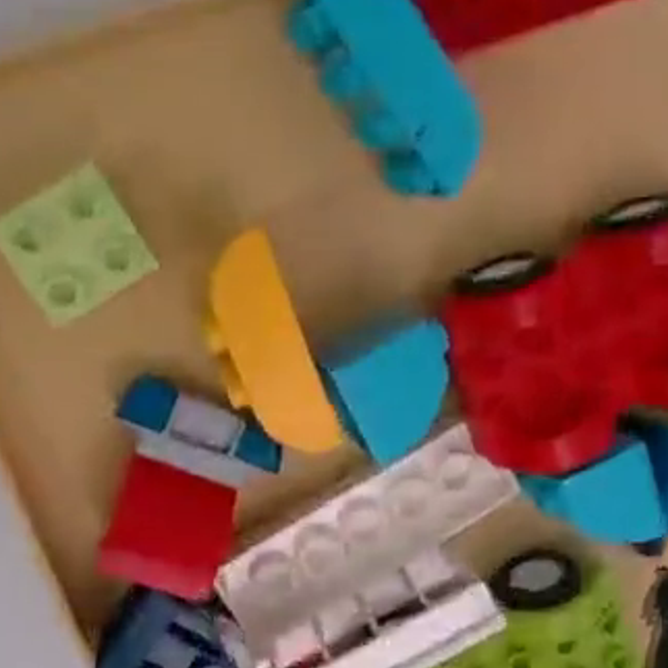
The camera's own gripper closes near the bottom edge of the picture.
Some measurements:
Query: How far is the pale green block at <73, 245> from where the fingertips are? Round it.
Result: 14 cm.
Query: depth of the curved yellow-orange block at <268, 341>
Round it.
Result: 21 cm.
